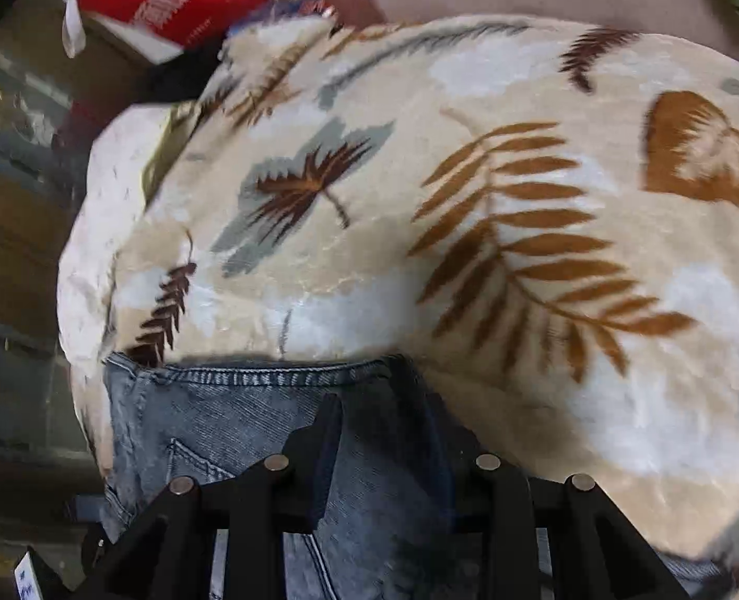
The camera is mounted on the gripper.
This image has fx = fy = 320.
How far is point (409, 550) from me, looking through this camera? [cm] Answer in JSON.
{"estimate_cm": 10.7}
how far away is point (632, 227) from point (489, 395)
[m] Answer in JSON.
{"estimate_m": 0.114}
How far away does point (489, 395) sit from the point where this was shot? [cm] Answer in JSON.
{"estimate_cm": 12.9}
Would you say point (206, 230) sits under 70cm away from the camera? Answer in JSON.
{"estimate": true}
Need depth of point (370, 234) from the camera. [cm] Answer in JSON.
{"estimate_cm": 18.0}
